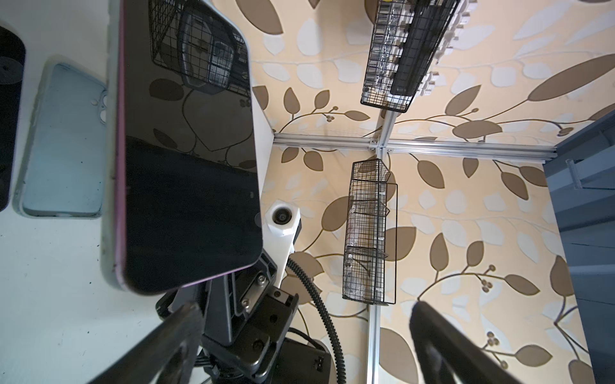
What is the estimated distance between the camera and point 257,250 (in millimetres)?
129

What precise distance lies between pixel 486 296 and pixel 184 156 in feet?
2.690

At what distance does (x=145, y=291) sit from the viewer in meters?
0.080

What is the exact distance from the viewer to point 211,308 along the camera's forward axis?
0.443 ft

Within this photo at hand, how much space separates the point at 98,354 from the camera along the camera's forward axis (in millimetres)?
278

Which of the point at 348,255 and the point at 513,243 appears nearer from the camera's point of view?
the point at 348,255

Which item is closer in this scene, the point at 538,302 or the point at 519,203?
the point at 538,302

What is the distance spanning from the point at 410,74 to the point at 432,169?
0.512 m

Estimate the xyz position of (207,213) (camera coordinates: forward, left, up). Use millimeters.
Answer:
(105, 49, -10)

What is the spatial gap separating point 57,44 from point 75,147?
96mm

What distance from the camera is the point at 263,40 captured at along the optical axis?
520mm

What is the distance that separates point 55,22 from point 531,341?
1057 millimetres

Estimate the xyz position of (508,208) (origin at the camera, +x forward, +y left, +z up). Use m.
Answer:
(0.684, -0.644, -0.049)

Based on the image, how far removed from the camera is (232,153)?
0.123 metres

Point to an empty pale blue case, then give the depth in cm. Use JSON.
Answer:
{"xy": [63, 142], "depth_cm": 22.6}

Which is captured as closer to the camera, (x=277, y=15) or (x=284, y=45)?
(x=277, y=15)

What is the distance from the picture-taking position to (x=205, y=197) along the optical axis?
10.5 cm

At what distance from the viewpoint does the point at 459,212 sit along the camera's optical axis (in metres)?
0.699
